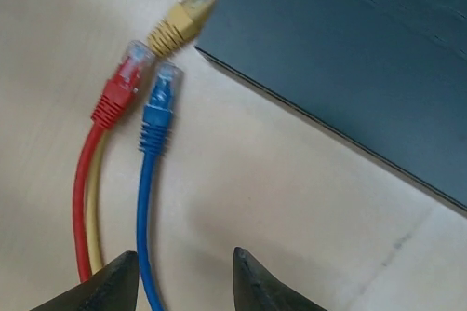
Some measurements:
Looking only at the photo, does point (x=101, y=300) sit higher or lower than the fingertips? Lower.
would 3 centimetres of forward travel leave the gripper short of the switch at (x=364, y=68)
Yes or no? Yes.
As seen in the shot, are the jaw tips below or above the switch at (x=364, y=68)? Below.
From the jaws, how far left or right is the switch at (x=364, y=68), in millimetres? right by 71
